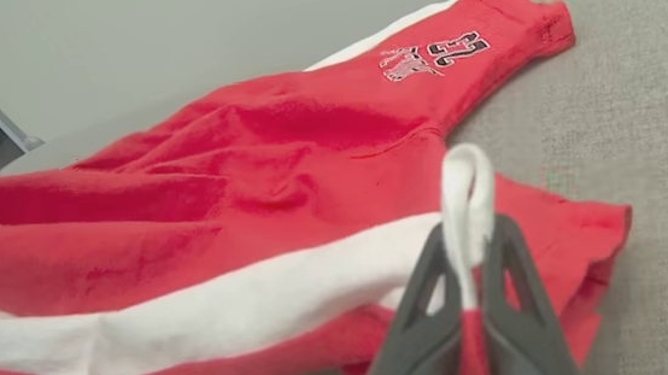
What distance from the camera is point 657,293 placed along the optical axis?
16.1 centimetres

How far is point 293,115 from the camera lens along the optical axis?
306mm

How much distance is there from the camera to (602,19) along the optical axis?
11.41 inches

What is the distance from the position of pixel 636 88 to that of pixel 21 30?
3.493 ft

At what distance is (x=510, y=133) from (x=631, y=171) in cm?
6.3

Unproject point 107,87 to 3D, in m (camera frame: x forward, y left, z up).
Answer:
(1.100, 0.372, 0.169)

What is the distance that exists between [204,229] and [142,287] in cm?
2.6

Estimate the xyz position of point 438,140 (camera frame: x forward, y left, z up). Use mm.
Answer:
(249, -43, 20)

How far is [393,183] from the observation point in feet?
0.798

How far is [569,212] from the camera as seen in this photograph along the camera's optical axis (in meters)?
0.169

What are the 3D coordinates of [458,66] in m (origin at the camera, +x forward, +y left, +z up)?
(0.291, -0.061, 0.060)

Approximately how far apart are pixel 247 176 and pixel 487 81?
11.9 centimetres

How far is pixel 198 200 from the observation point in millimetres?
258

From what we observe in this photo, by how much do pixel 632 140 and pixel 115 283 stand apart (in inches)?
7.34

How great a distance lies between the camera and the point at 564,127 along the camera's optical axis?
23.5cm

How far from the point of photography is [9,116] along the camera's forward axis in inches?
49.03

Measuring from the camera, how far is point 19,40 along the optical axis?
3.569ft

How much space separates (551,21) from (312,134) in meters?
0.132
